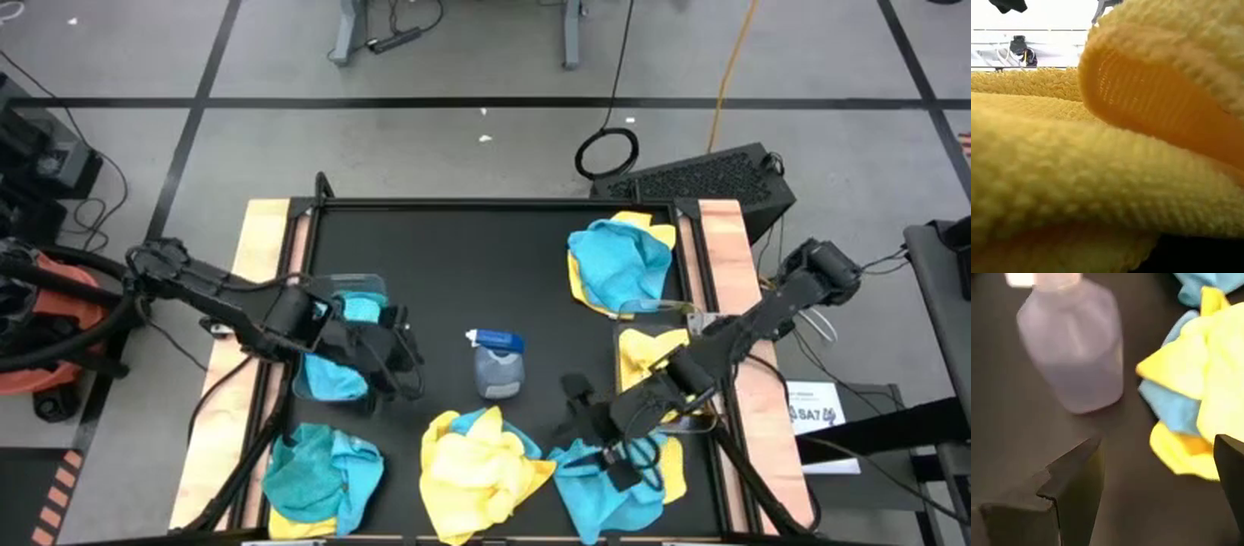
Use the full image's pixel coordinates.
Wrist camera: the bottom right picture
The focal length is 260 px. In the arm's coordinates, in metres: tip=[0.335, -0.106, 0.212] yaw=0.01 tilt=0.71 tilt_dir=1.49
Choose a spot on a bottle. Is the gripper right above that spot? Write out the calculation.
Bottle: at (1075, 339)
Where the gripper would land: (1132, 485)
Gap right in the image ≈ -0.056 m
Gap up in the image ≈ 0.108 m
Image right, in the arm's axes = (cos(yaw), sin(yaw)) = (cos(0.01), sin(0.01)) = (1.000, 0.010)
Image up, in the arm's axes = (-sin(yaw), cos(yaw)) = (-0.010, 1.000)
Move = gap right · image right + gap up · image up = -0.056 · (1.000, 0.010) + 0.108 · (-0.010, 1.000) = (-0.057, 0.107) m
New position = tip + move = (0.335, -0.106) + (-0.057, 0.107) = (0.278, 0.001) m
Distance to move = √((-0.057)² + 0.107²) = 0.121 m
Lined up (within 0.02 m)? 0.121 ≥ 0.02, so no
